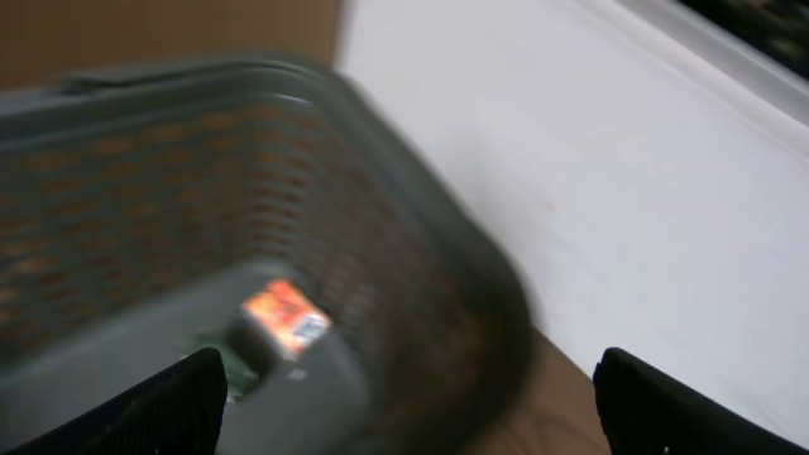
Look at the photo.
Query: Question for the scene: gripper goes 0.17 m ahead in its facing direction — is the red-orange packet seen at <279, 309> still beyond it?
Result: yes
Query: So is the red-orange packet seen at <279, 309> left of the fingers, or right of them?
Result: The side of the gripper that the red-orange packet seen at <279, 309> is on is the left.
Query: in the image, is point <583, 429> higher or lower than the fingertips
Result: Point <583, 429> is lower in the image.
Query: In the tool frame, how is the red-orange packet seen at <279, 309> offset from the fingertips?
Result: The hand-frame displacement from the fingertips to the red-orange packet seen at <279, 309> is 0.133 m left, 0.191 m down and 0.275 m forward.
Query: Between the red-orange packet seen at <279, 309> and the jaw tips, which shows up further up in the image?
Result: The red-orange packet seen at <279, 309> is further up in the image.
